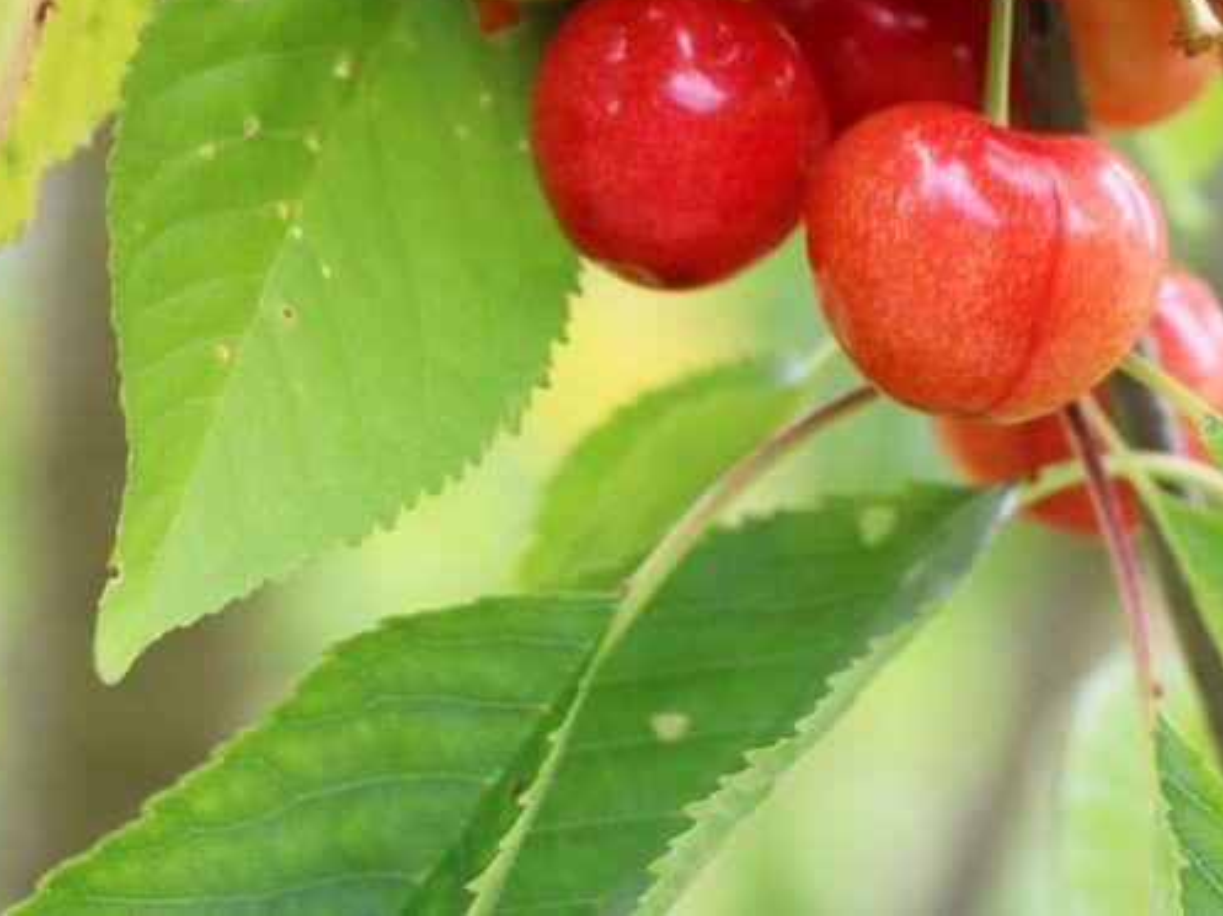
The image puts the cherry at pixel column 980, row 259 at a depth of 25.9 centimetres.
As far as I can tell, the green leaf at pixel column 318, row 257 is 27.7 centimetres from the camera.
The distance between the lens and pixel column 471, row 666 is 28.5 centimetres.
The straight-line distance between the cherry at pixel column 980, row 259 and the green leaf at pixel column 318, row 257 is 4.7 centimetres.
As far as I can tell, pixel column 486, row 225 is 28.7 centimetres from the camera.
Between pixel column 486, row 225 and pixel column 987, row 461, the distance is 5.1 centimetres.
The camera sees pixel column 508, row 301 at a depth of 28.8 centimetres.
